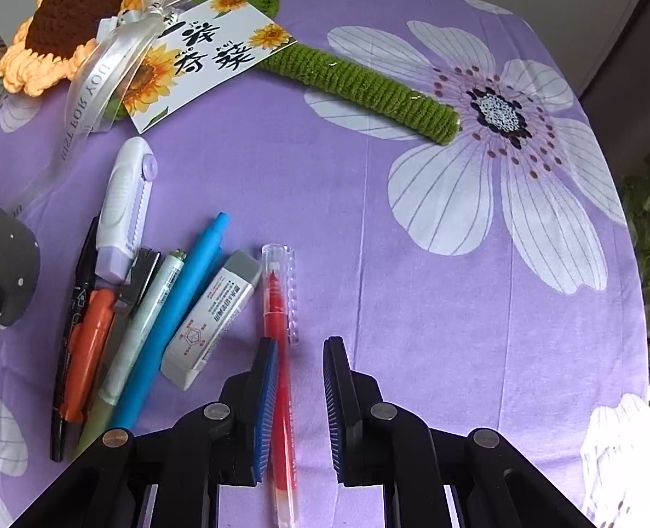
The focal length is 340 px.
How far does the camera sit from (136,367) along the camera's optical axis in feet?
0.404

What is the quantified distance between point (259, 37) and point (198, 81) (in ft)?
0.158

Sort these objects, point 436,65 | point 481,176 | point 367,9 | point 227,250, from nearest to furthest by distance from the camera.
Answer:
point 227,250, point 481,176, point 436,65, point 367,9

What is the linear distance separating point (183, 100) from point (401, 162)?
0.128 m

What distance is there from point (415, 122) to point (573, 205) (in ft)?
0.394

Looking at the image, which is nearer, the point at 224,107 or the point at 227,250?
the point at 227,250

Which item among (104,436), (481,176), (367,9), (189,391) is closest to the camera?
(104,436)

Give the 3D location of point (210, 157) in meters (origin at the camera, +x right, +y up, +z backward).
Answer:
(-0.064, 0.059, -0.174)

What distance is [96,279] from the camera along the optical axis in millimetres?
141

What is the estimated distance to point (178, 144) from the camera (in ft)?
0.578

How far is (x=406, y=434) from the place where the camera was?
0.229 feet

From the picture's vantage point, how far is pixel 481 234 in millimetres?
165

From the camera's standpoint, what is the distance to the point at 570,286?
157mm

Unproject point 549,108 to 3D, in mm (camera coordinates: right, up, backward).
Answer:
(185, 124, -209)

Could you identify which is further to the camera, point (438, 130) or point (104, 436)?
point (438, 130)

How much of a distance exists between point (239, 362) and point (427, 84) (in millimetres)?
209

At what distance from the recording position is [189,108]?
0.610 ft

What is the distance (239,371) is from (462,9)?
0.384m

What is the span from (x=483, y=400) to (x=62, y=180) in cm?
27.1

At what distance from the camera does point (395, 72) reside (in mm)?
204

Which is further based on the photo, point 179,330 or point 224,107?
point 224,107

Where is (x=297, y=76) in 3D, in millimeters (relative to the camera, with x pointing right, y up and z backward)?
(-16, 115, -184)

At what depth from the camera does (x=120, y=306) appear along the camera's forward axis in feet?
0.433
